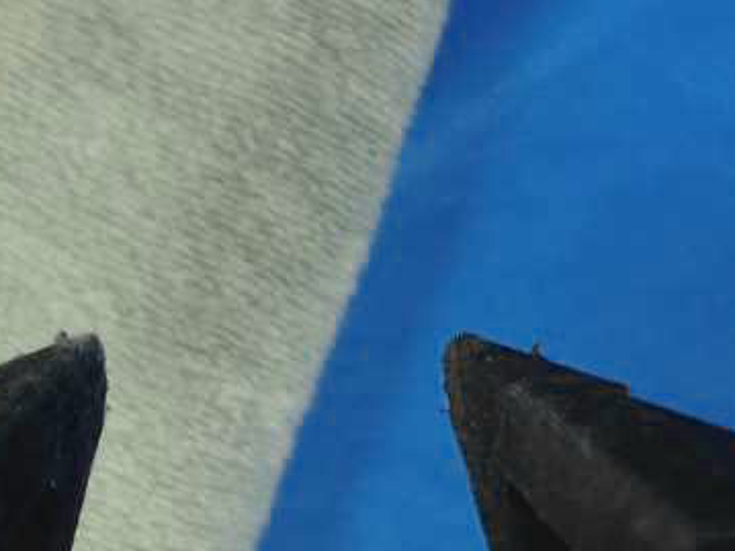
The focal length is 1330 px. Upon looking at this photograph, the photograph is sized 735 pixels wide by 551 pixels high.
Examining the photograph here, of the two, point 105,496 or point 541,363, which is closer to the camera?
point 541,363

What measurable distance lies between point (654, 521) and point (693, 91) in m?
0.202

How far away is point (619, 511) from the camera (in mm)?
106

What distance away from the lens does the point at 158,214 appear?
249 mm

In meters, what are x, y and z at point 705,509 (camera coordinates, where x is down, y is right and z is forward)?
(0.017, 0.024, 0.096)

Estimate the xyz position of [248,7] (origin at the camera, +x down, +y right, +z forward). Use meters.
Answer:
(-0.050, -0.022, 0.249)

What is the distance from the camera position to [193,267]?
250 millimetres

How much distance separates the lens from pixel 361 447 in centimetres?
29.0

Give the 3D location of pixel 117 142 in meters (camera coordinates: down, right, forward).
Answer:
(-0.025, -0.047, 0.249)

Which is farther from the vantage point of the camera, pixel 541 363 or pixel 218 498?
pixel 218 498

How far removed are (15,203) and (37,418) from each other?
0.130 m

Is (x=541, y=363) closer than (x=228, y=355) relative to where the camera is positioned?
Yes

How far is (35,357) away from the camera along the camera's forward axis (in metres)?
0.139

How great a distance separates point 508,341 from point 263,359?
0.060 meters

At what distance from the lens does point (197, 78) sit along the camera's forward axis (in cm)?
24.9

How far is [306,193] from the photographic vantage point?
254mm

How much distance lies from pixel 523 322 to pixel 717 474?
18.6 cm

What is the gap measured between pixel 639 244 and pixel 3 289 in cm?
13.3

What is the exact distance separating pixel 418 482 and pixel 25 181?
0.107 m

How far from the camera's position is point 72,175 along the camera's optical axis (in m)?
0.249

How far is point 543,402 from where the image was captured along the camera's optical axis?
0.125m
